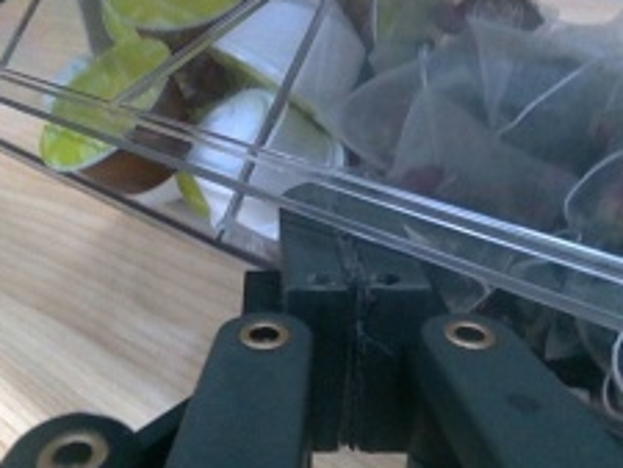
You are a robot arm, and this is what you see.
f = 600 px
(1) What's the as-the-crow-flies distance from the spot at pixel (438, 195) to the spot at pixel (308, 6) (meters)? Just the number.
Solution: 0.073
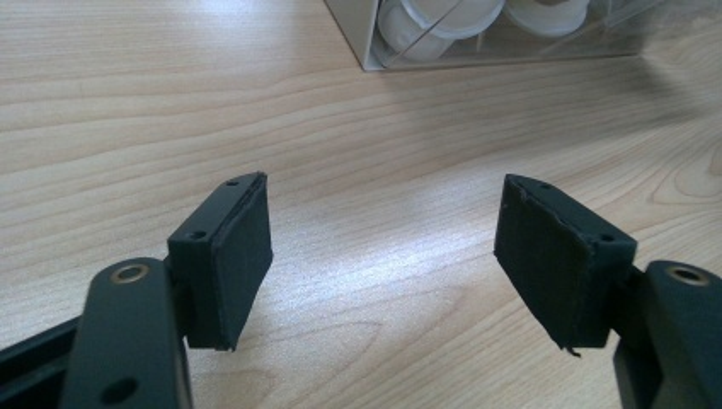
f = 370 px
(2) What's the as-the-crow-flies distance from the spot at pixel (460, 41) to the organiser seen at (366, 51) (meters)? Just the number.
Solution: 0.055
